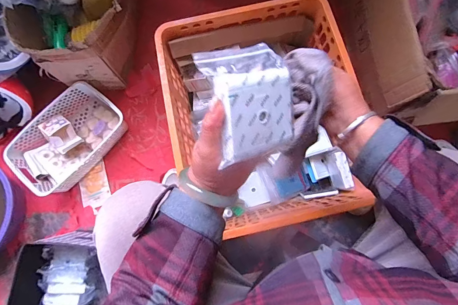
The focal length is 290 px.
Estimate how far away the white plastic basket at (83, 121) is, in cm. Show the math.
Edges: (21, 183), (108, 98)
Real size ≈ 35.1 cm
Apparent size = √((108 − 21)² + (183 − 98)²) = 122 px
Depth = focal length × real size / apparent size = 290 × 35.1 / 122 = 83.4 cm
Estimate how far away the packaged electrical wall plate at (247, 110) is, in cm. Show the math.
Edges: (236, 48), (263, 156)
Real size ≈ 11.8 cm
Apparent size = √((263 − 236)² + (156 − 48)²) = 111 px
Depth = focal length × real size / apparent size = 290 × 11.8 / 111 = 30.8 cm
